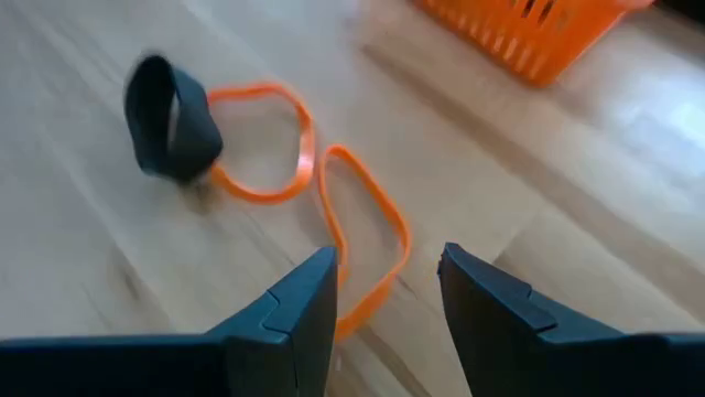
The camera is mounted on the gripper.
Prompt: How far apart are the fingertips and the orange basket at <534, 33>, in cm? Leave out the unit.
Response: 11.1

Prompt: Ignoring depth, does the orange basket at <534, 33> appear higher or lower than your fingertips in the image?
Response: higher

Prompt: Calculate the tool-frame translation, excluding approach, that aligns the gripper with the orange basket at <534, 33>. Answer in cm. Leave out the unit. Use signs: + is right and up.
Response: [6.1, 6.7]

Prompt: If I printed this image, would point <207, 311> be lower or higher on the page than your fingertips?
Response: lower

